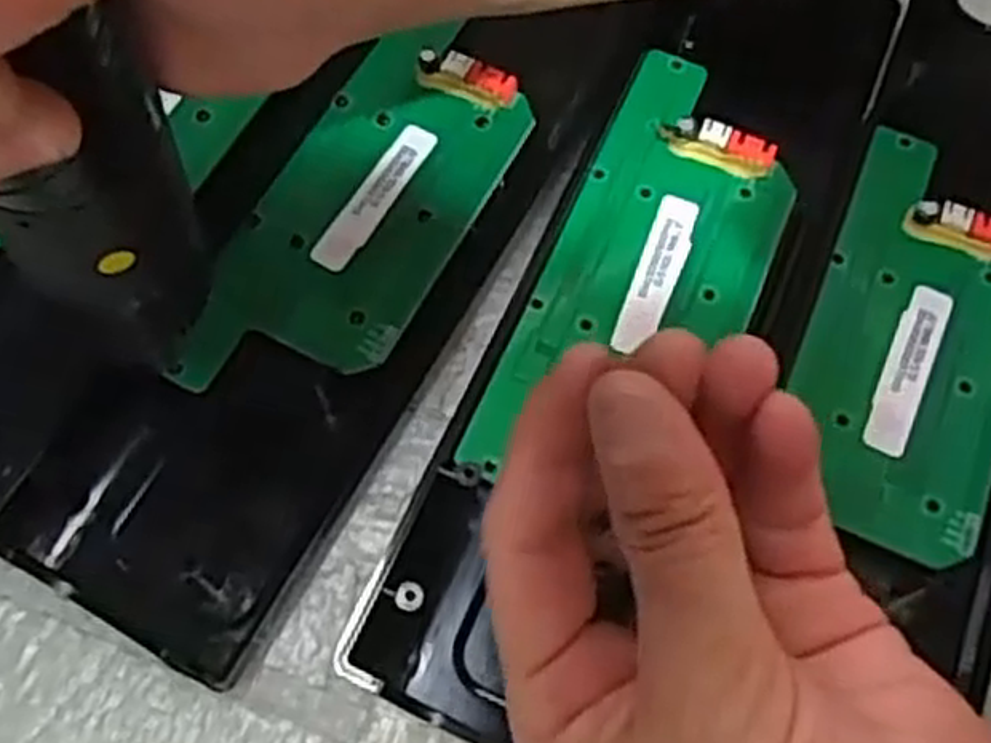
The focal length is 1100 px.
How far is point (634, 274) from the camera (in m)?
0.288
